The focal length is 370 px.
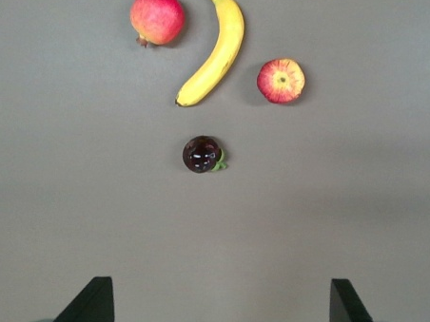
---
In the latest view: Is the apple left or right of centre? right
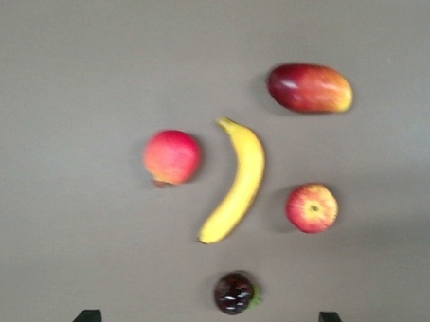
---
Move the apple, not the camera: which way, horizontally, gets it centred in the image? left
